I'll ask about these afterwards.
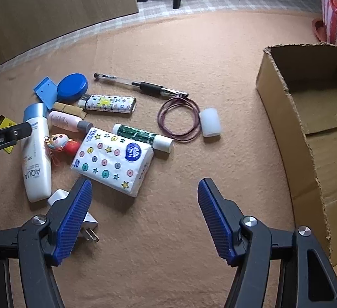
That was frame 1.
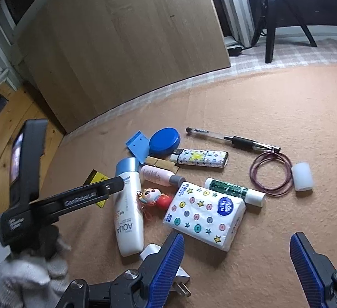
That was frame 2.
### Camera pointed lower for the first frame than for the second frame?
yes

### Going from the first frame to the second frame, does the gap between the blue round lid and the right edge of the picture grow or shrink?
shrink

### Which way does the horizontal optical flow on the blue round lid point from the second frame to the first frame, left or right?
left

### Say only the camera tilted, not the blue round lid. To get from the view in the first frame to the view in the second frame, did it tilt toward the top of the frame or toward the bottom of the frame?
toward the top of the frame

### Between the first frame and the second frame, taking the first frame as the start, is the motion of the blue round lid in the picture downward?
yes

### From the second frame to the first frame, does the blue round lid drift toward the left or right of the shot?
left

